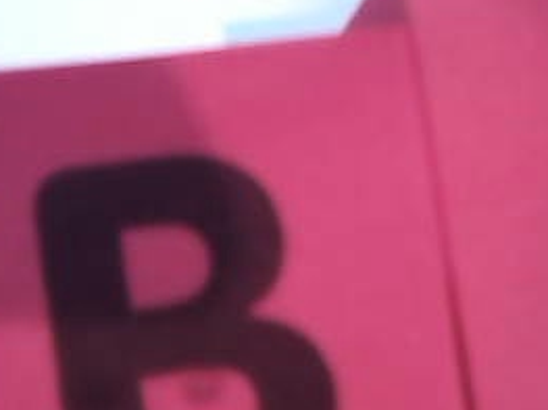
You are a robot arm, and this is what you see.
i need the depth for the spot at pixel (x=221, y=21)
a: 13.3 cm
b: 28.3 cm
a

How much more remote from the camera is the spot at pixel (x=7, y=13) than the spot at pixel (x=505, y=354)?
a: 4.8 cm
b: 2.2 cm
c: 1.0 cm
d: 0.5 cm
a

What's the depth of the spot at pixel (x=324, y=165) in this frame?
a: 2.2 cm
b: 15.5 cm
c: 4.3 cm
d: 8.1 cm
d

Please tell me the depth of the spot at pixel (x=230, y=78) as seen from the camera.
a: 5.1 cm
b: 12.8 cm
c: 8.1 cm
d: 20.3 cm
c

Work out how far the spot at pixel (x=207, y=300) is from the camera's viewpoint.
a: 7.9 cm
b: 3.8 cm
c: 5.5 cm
a

